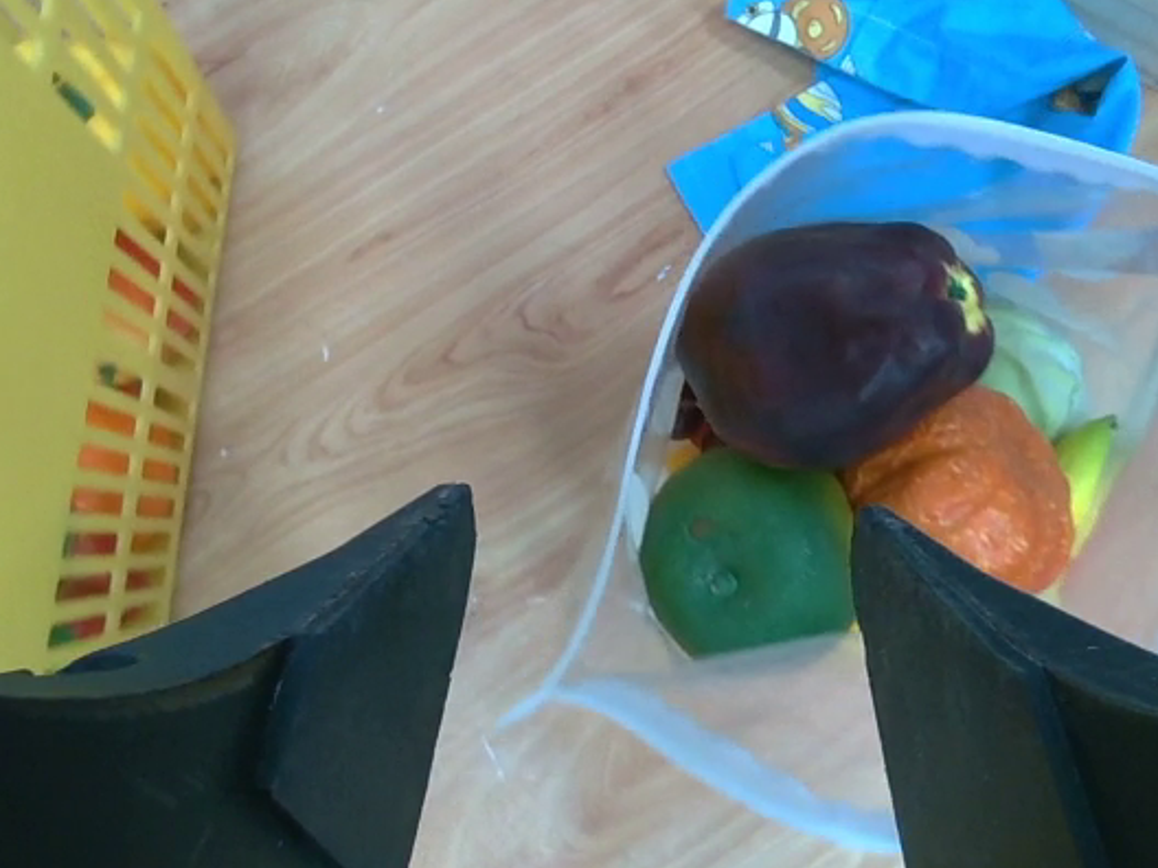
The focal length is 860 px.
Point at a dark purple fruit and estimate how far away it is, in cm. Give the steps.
Position in the image: (832, 332)
Edge pixels: (699, 402), (967, 268)
Apparent size = √((967 − 699)² + (402 − 268)²) = 300 px
Physical size ≈ 8.2 cm
Distance = focal length × physical size ÷ apparent size = 860 × 8.2 ÷ 300 = 23.5 cm
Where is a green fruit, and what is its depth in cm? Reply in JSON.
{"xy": [744, 551], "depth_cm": 26.0}
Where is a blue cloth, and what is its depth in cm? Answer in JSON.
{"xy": [952, 25], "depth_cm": 38.9}
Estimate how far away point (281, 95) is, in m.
0.423
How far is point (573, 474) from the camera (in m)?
0.402
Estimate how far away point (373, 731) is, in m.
0.100
